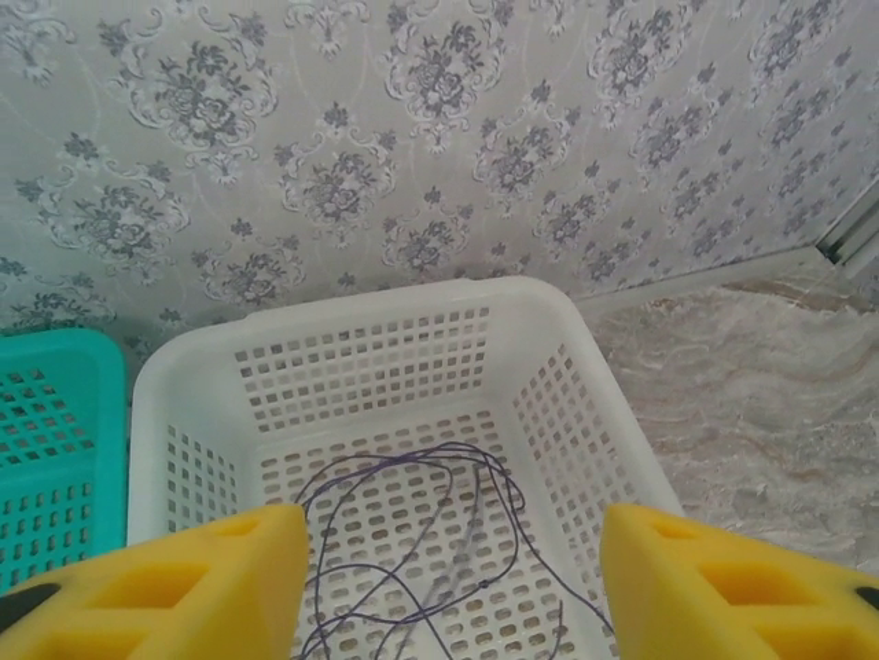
Assuming the gripper stays put, which way should the teal basket at x=62, y=377 be moved to align with it? Answer left or right. Answer: Right
Work out the camera-relative left/right, up/down and forward/back move that takes the white basket at x=252, y=402 to the spot where the teal basket at x=62, y=377 is. Answer in cm. Answer: Left by 9.5cm, up by 2.0cm, back by 4.4cm
